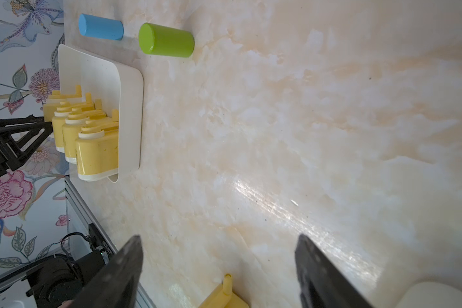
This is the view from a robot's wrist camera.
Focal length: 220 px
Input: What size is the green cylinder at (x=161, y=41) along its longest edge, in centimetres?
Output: Probably 6.2 cm.
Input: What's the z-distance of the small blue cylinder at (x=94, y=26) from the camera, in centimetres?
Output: Approximately 32.4 cm.
